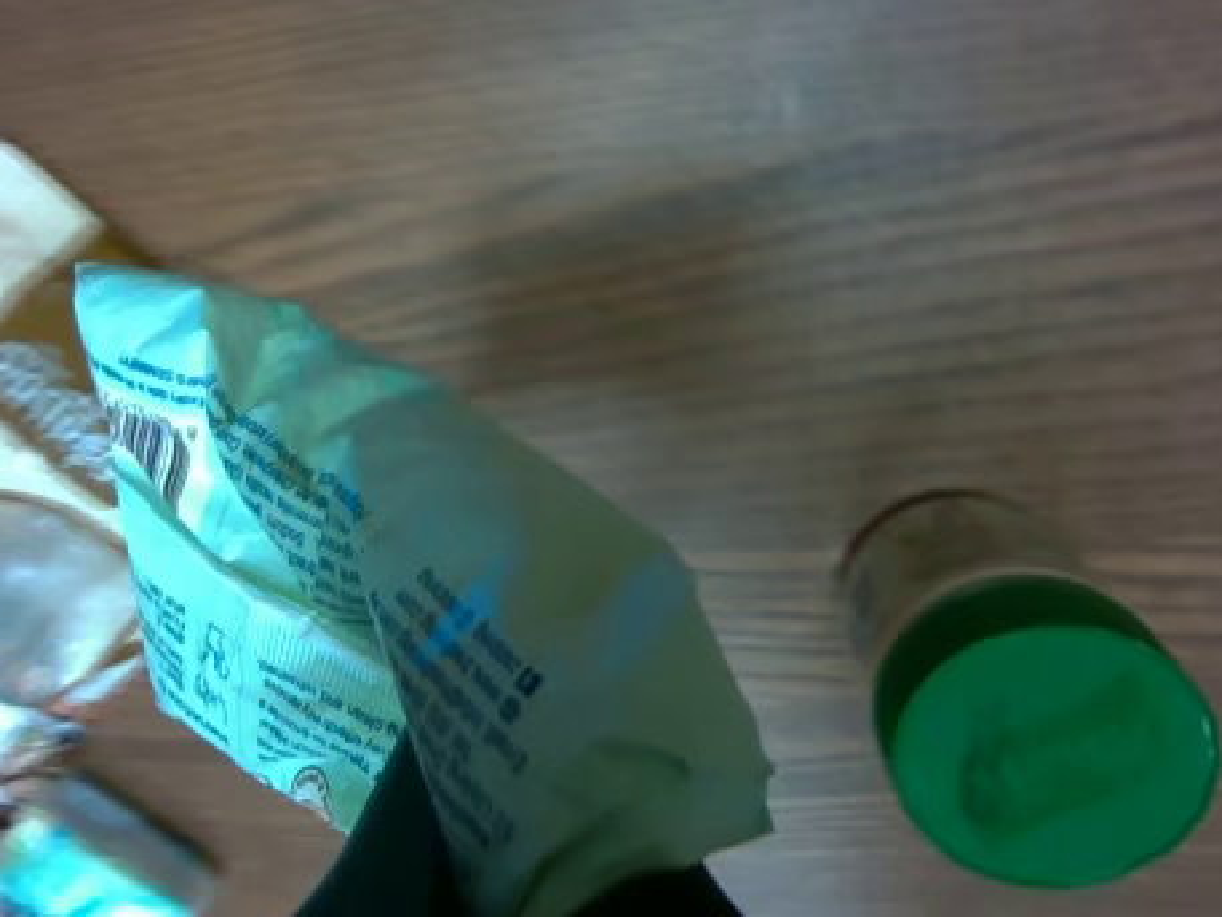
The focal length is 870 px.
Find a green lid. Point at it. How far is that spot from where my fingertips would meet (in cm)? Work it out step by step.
Where the fingertips would meet: at (546, 750), depth ≈ 9.5 cm
Green lid: at (1046, 725), depth ≈ 18.1 cm
Forward = object depth - fingertip depth = 18.1 - 9.5 = 8.6 cm
Right of the fingertips ≈ 10.5 cm
Down from the fingertips ≈ 2.7 cm
Total distance = √(forward² + right² + down²) = √(8.6² + 10.5² + 2.7²) = 13.8 cm
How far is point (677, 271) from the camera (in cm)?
25.3
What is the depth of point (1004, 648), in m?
0.180
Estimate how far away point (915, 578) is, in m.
0.219
